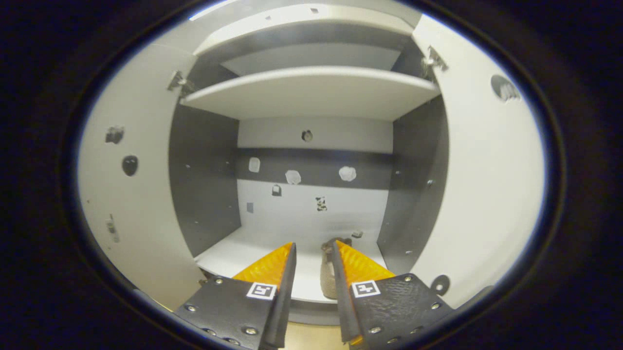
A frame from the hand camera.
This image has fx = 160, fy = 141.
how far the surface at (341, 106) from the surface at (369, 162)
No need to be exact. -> I'd say 8 in.
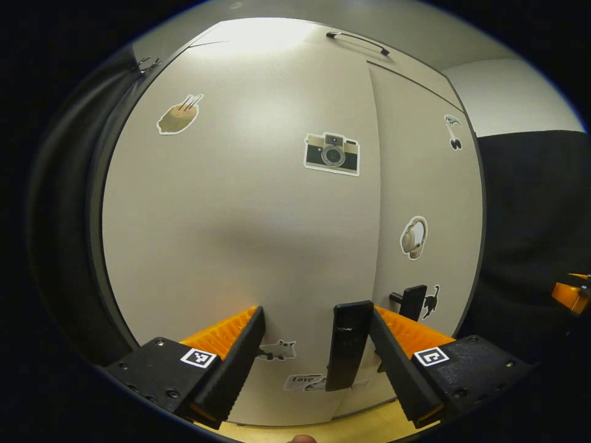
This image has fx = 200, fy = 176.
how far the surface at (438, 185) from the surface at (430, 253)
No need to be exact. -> I'd say 4 in.
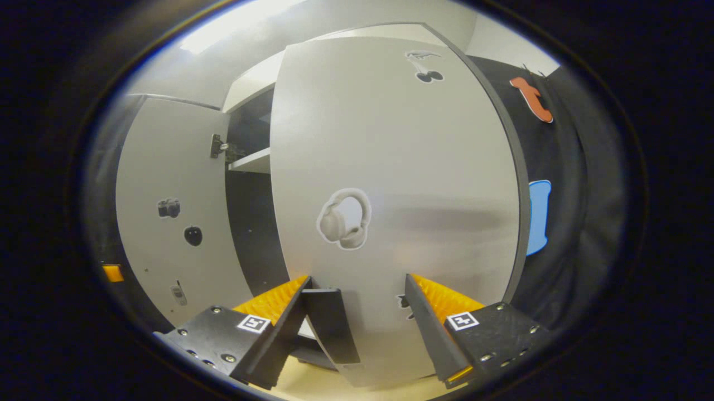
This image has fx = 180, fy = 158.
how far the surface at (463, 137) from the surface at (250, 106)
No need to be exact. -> I'd say 16 in.
